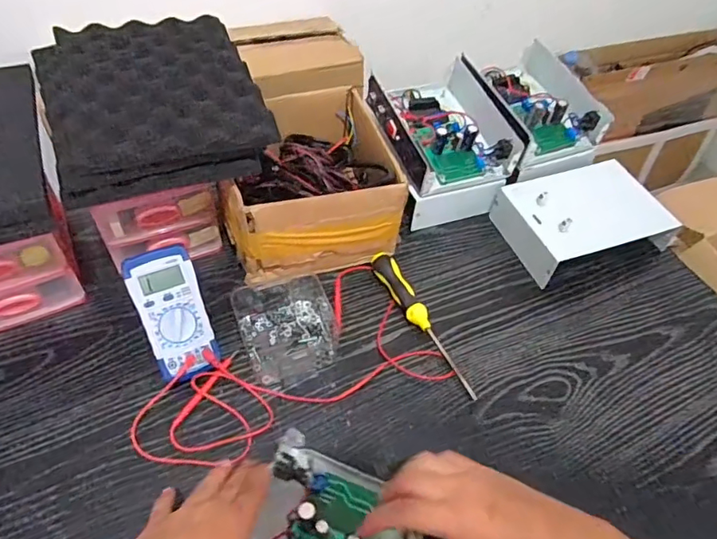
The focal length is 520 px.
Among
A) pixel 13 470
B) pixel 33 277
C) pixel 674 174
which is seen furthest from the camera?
pixel 674 174

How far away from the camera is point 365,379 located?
1.925ft

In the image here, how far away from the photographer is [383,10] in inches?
46.24

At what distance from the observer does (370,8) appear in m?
1.179

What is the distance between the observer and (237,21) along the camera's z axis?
4.078 ft

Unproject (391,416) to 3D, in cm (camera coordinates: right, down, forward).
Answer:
(3.6, 15.9, 55.8)

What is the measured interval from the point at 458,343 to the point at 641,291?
11.07 inches

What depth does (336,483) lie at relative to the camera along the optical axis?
0.494 meters

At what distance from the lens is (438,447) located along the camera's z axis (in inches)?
21.35

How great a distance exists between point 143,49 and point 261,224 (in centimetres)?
25.0

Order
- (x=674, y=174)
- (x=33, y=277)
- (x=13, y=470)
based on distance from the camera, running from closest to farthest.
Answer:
(x=13, y=470)
(x=33, y=277)
(x=674, y=174)

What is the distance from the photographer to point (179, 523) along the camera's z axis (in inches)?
13.70

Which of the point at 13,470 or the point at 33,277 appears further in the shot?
the point at 33,277

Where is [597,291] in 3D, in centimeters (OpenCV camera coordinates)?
(32.4, 3.0, 69.8)

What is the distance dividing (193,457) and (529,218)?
49.6 centimetres

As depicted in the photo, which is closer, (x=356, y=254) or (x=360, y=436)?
(x=360, y=436)

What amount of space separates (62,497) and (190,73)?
45.1 cm

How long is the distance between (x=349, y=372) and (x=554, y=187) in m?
0.373

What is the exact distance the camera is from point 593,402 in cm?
59.3

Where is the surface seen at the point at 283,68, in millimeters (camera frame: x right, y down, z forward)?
(-124, -332, 852)

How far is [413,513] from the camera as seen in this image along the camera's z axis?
0.380 m

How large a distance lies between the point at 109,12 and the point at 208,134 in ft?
3.368
